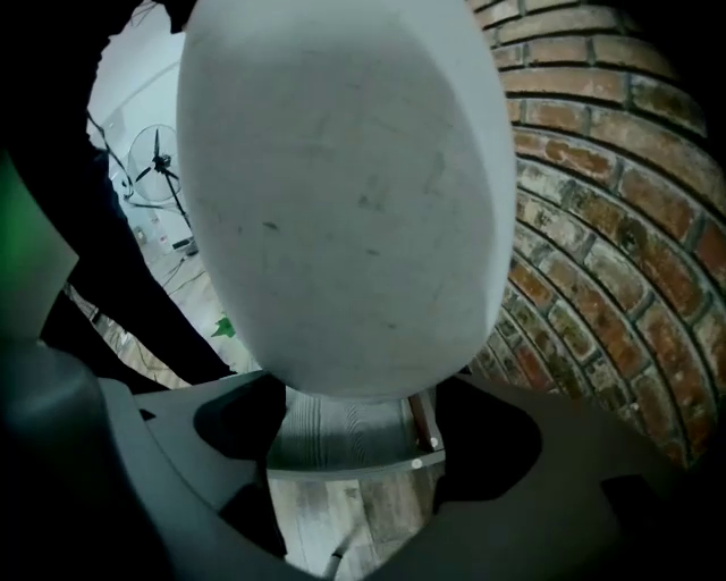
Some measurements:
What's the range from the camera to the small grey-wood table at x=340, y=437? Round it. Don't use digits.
twenty centimetres
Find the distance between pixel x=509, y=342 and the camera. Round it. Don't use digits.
thirty-one centimetres
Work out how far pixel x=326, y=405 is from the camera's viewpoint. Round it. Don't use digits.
twenty-three centimetres
